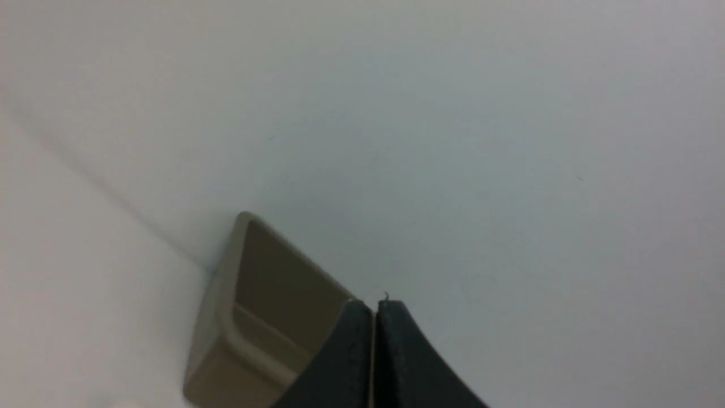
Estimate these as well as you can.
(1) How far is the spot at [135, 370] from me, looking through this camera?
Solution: 50.7 cm
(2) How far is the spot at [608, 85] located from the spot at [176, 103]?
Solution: 45.8 cm
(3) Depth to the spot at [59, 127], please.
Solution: 50.4 cm
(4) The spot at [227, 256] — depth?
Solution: 54.4 cm
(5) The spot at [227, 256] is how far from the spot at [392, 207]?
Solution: 19.4 cm
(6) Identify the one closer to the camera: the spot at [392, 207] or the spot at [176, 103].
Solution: the spot at [176, 103]
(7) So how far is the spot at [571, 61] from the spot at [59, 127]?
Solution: 52.4 cm
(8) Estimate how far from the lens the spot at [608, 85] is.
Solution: 56.3 cm
